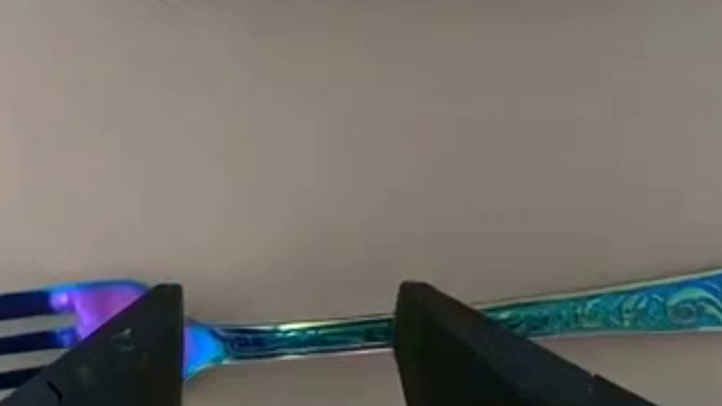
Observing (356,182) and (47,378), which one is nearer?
(47,378)

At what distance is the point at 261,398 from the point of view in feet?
0.40

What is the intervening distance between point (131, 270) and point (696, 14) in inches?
4.00

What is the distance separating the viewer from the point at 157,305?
3.70 inches

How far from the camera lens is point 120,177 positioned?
0.403 ft

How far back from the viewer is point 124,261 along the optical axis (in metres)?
0.12

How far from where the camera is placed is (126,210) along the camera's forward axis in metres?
0.12

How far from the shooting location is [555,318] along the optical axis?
0.12 m

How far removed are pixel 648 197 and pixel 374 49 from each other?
5.0 cm

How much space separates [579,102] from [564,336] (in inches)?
1.49

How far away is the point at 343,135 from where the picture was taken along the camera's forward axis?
0.405 ft

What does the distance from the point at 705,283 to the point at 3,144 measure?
12.1 centimetres

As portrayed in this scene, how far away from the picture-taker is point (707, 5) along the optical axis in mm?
124

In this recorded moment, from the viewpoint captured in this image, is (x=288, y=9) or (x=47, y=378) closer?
(x=47, y=378)

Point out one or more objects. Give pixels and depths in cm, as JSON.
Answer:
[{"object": "tray", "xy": [511, 87], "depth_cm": 12.3}, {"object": "fork", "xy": [338, 336], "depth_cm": 12.3}]

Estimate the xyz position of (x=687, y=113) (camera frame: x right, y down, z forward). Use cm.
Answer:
(5.0, -1.4, 12.4)

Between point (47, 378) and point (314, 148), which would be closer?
point (47, 378)

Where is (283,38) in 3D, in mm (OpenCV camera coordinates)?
(-14, -28, 123)
